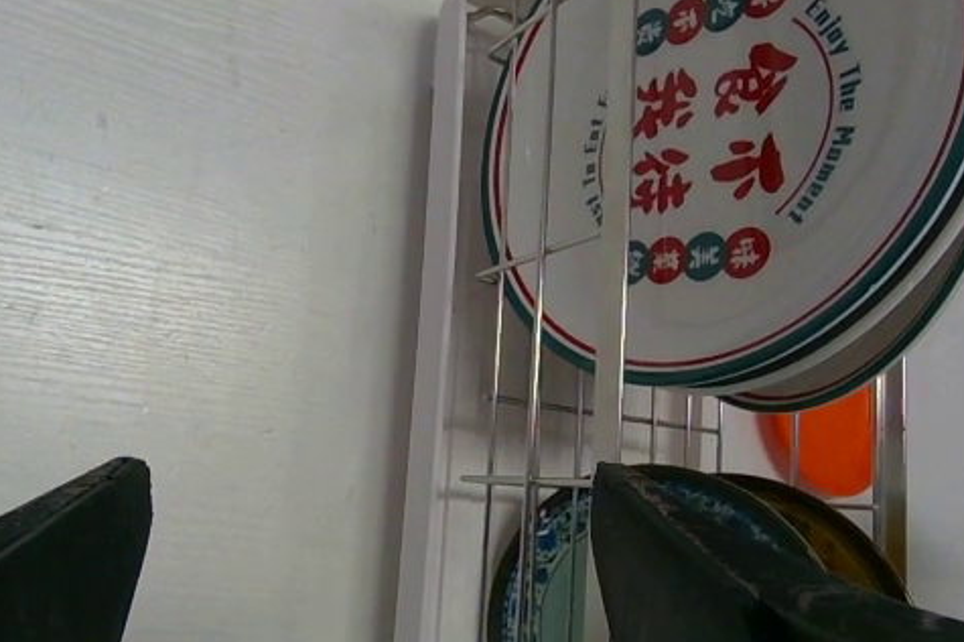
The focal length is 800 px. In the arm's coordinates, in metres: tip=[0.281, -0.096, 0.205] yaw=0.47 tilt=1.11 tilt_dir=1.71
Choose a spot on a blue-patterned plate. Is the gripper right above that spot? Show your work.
Blue-patterned plate: pixel (565, 515)
Going straight down, the gripper lands at: (112, 484)
Gap right in the picture ≈ 0.192 m
Gap up in the picture ≈ -0.012 m
Picture right, in the arm's axes = (cos(yaw), sin(yaw)) = (cos(0.47), sin(0.47)) = (0.892, 0.453)
Picture up, in the arm's axes = (-sin(yaw), cos(yaw)) = (-0.453, 0.892)
Move = gap right × picture right + gap up × picture up = 0.192 × (0.892, 0.453) + (-0.012) × (-0.453, 0.892) = (0.177, 0.076) m
Target = tip + move = (0.281, -0.096) + (0.177, 0.076) = (0.458, -0.020) m
Distance to move = √(0.177² + 0.076²) = 0.193 m
Lined up (within 0.02 m)? 0.193 ≥ 0.02, so no
